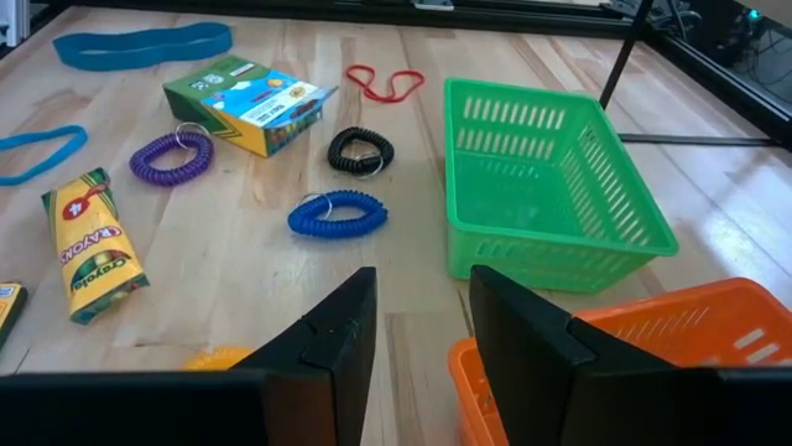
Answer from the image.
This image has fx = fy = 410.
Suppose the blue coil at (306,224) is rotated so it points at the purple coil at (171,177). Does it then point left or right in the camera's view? left
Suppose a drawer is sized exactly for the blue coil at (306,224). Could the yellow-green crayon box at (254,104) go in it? no
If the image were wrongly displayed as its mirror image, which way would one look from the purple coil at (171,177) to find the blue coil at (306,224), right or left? left
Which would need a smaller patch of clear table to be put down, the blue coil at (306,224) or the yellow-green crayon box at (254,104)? the blue coil
